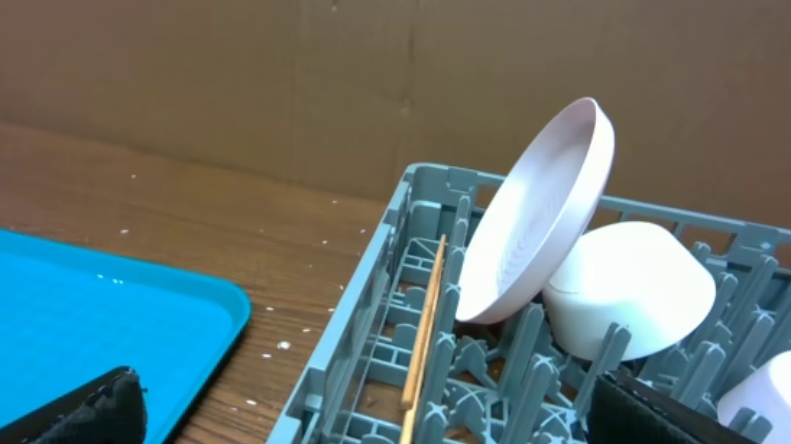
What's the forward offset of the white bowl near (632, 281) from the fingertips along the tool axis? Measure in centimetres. Something like 20 centimetres.
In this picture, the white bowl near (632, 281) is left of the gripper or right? From what I can see, right.
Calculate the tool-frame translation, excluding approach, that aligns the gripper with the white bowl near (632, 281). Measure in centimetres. It's 18 centimetres to the right and 9 centimetres down.
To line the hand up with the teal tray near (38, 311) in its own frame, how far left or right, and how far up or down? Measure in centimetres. The in-plane displacement from the gripper axis to the teal tray near (38, 311) amounts to 27 centimetres to the left and 14 centimetres down.
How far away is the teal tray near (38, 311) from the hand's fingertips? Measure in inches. 15 inches in a straight line.
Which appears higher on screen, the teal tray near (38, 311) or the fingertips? In the frame, the teal tray near (38, 311) appears higher than the fingertips.
